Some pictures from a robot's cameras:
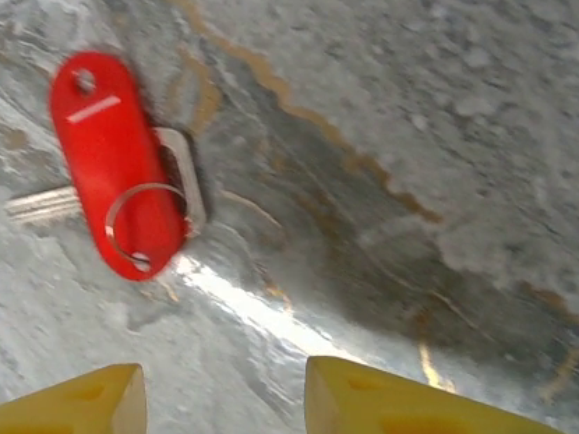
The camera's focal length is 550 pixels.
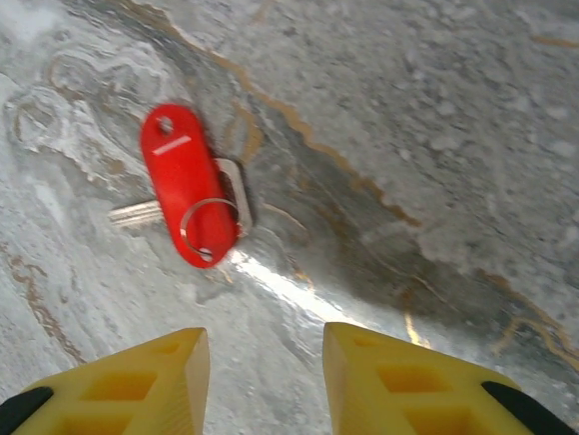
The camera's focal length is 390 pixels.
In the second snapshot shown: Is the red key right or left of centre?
left

